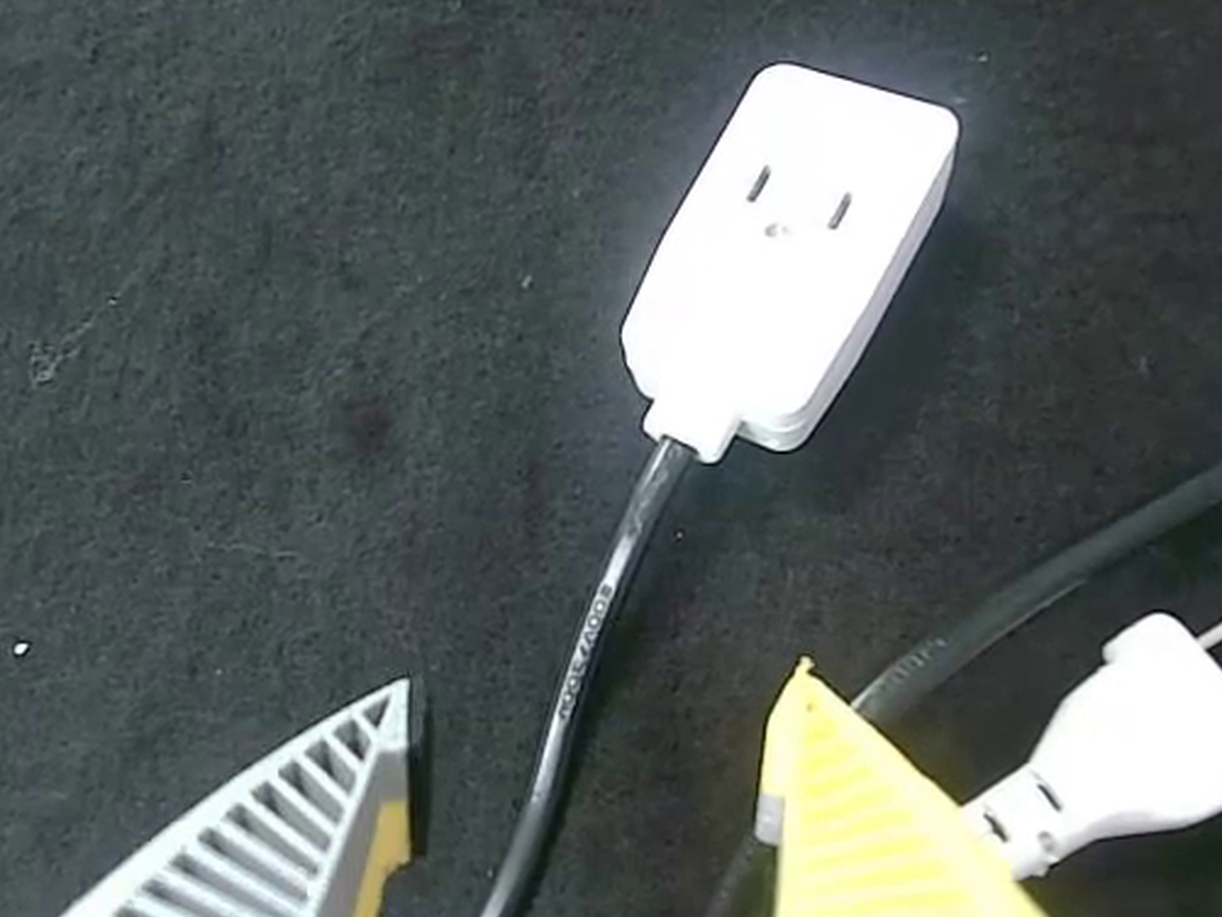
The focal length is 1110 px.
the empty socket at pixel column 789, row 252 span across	1.2 inches
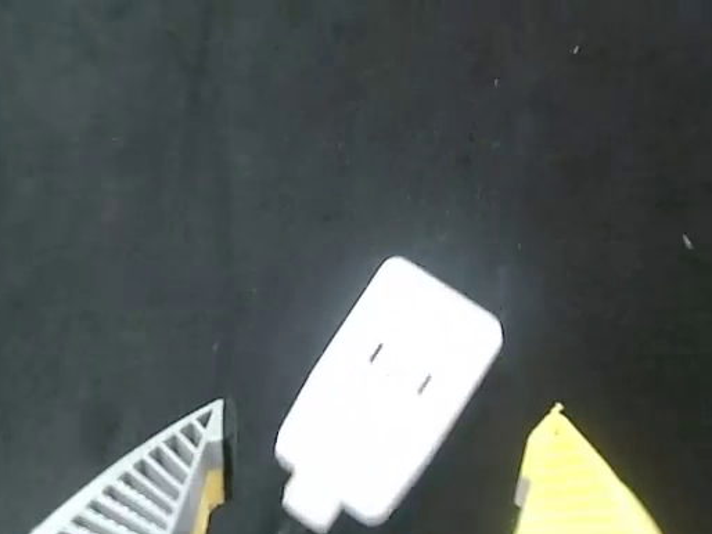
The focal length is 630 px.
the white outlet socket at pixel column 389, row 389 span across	1.2 inches
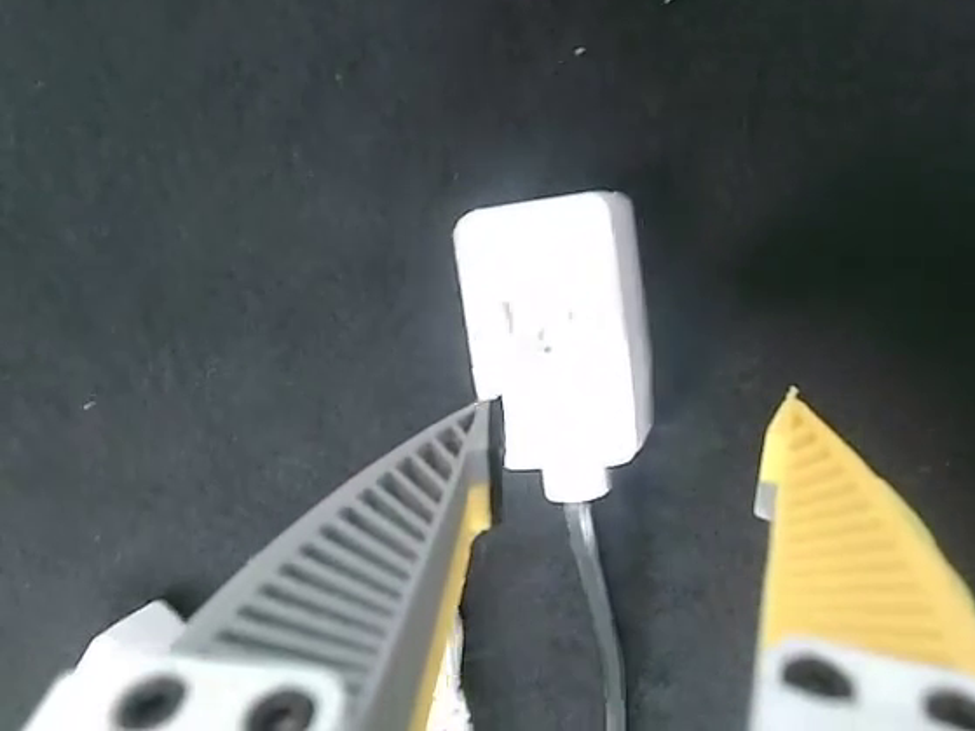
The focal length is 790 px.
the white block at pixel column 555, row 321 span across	1.3 inches
